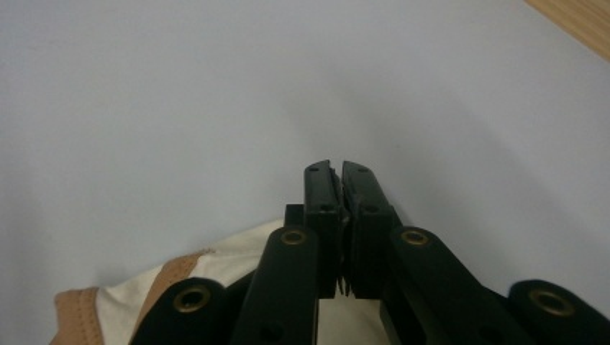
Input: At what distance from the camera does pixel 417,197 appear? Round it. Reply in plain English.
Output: The distance from the camera to pixel 417,197 is 5 in.
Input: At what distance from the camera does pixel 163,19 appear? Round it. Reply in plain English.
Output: The distance from the camera to pixel 163,19 is 7 in.
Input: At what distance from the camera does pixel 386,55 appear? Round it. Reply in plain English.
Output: The distance from the camera to pixel 386,55 is 6 in.
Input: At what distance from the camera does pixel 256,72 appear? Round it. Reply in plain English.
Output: The distance from the camera to pixel 256,72 is 6 in.
